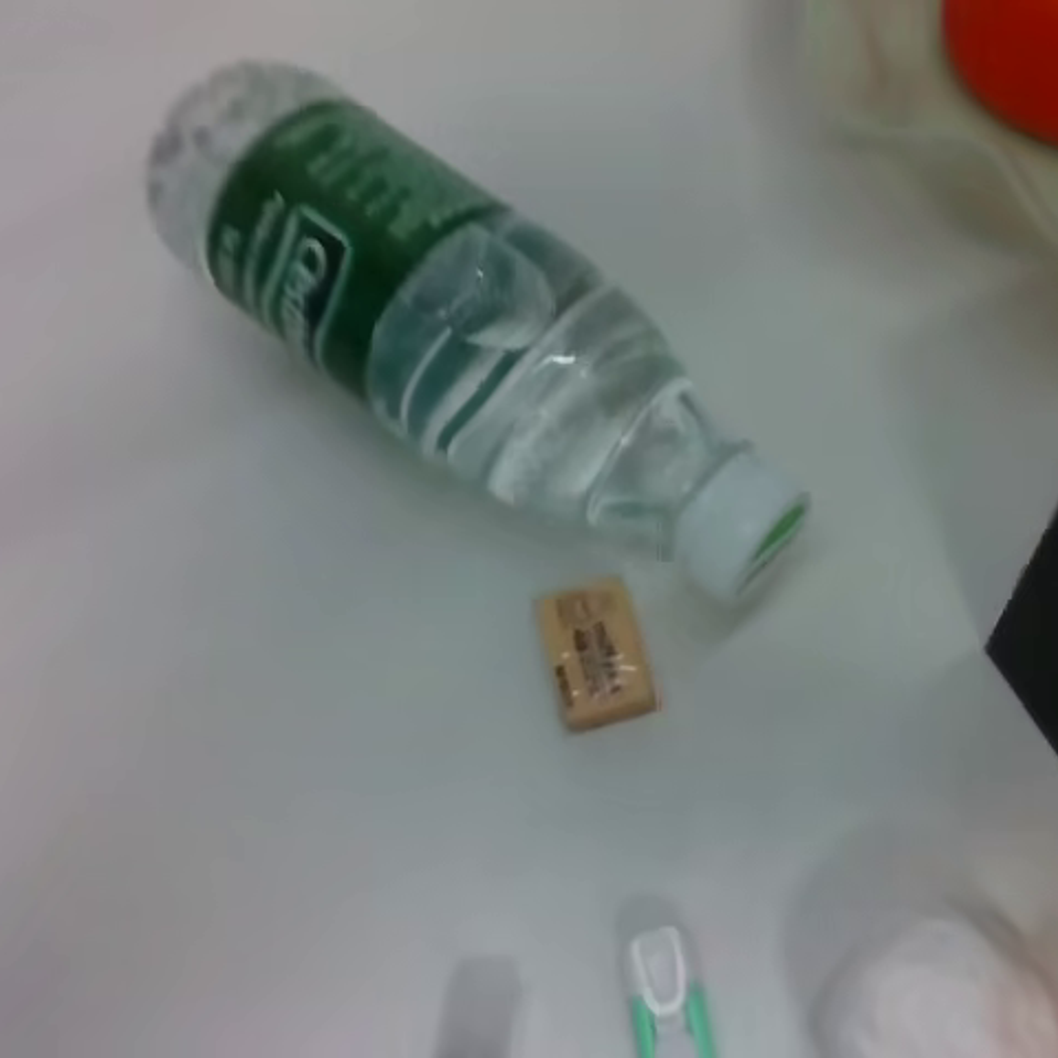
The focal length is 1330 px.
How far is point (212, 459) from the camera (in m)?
0.342
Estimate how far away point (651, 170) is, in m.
0.377
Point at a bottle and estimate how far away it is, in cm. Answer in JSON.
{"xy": [479, 336], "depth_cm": 29.2}
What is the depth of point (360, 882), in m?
0.295
